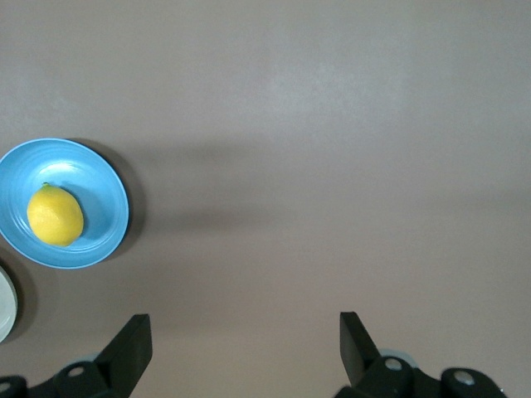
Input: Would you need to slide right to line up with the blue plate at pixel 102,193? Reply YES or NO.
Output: NO
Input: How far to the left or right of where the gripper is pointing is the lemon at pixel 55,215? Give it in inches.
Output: left by 10.8in
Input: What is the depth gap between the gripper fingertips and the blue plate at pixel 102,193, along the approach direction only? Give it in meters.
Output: 0.324m
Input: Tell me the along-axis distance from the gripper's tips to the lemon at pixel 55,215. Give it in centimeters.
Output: 27.3cm
